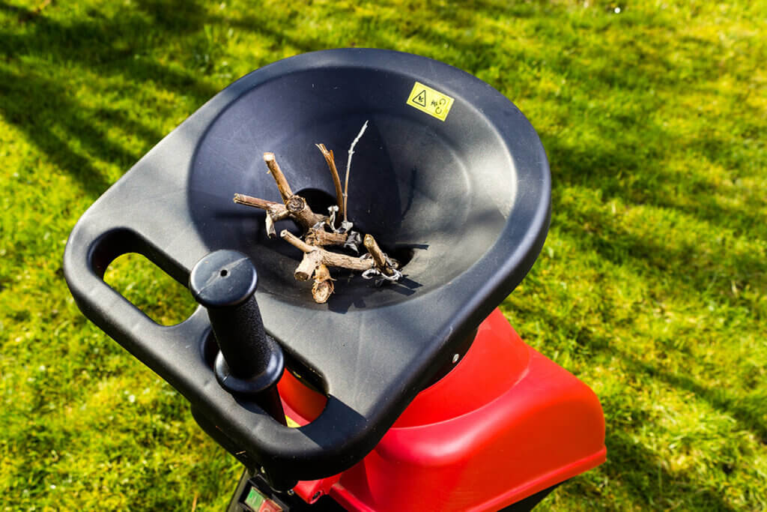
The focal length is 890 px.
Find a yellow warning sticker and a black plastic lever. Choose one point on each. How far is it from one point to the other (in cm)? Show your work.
Yellow warning sticker: pixel (429, 100), depth ≈ 88.7 cm
Black plastic lever: pixel (238, 329), depth ≈ 67.1 cm
Offset in the image plane ≈ 26.0 cm
Depth offset = 88.7 − 67.1 = 21.6 cm
Straight-line distance = √(offset in the image plane² + depth offset²) = √(26.0² + 21.6²) = 33.8 cm
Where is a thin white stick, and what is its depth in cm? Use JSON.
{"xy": [350, 166], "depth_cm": 91.8}
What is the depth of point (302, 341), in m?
0.753
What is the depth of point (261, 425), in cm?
71.1
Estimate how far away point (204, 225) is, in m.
0.812
